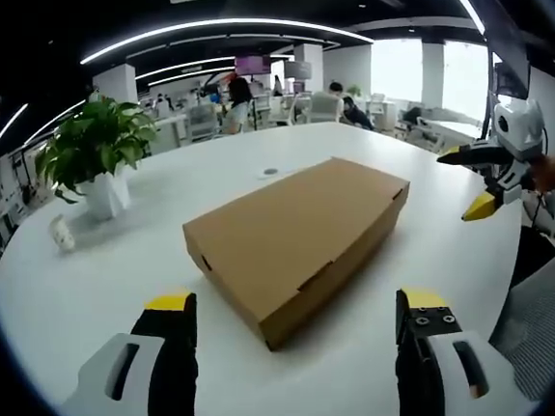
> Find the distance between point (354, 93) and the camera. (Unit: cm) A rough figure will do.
The camera is 391 centimetres from point (354, 93).
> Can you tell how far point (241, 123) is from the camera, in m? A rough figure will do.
It's roughly 1.86 metres from the lens.
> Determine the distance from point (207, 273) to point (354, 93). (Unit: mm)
The distance is about 4911 millimetres.
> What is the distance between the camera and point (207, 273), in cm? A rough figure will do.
22 centimetres or so.
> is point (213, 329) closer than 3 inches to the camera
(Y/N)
N
